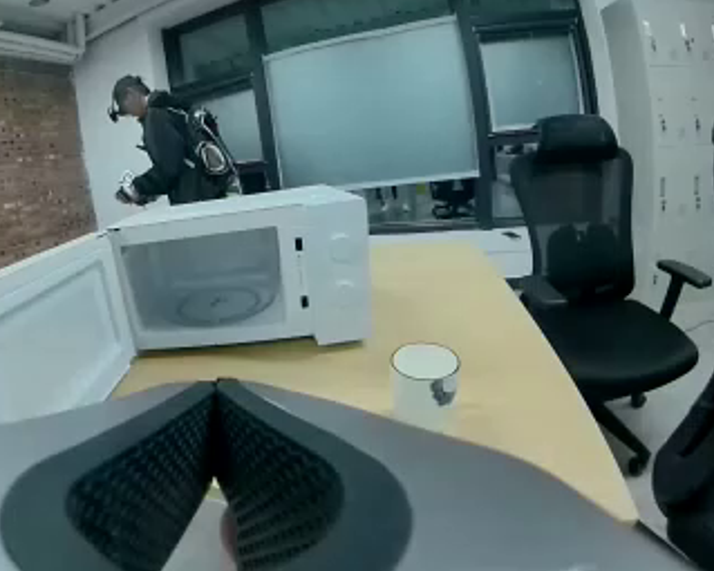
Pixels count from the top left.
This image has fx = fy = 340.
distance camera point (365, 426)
Depth: 93 millimetres.
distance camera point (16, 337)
Depth: 253 millimetres.
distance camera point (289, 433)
Depth: 85 millimetres.
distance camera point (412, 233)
Depth: 2814 millimetres.
